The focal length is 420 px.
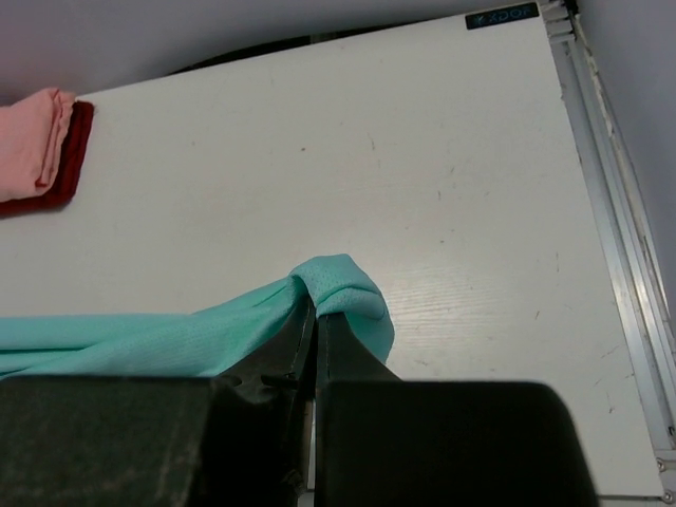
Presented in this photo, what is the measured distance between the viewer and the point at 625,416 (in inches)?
17.45

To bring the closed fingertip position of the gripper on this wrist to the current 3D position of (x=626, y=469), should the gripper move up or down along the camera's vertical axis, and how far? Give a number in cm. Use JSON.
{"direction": "down", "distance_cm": 20.3}

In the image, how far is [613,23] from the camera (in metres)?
0.564

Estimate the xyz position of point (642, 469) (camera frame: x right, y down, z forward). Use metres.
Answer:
(0.317, 0.218, 0.426)

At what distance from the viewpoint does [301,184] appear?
0.638m

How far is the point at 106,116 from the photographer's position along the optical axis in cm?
79.7

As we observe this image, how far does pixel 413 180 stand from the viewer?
1.955 ft

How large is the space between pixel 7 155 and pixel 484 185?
79.2 cm

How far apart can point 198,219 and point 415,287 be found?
1.189 feet

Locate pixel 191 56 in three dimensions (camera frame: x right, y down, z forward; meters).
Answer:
(-0.280, -0.388, 0.783)

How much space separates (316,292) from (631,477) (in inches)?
18.81

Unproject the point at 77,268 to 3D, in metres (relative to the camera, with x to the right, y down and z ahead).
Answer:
(-0.439, 0.015, 0.690)

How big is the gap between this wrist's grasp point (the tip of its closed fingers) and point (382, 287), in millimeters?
411

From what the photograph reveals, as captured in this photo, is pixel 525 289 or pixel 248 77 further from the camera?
pixel 248 77

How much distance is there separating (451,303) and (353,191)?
0.709 feet

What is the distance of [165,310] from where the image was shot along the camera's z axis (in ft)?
2.043

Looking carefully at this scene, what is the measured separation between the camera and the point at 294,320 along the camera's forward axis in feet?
0.381

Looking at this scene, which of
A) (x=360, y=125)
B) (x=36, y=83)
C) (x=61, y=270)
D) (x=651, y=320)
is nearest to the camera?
(x=651, y=320)

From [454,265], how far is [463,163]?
0.154m

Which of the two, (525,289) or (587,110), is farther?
(587,110)

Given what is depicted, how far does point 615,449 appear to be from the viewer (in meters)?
0.436

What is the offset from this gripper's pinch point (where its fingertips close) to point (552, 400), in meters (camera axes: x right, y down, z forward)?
(0.024, -0.005, -0.116)

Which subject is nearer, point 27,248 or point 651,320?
point 651,320

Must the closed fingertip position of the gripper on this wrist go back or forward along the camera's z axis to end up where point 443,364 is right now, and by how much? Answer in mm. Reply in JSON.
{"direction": "forward", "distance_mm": 355}

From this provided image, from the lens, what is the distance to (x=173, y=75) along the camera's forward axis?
0.787 metres

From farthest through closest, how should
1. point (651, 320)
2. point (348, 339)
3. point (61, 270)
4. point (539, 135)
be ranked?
point (61, 270) > point (539, 135) > point (651, 320) > point (348, 339)

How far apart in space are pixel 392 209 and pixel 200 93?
43.8 centimetres
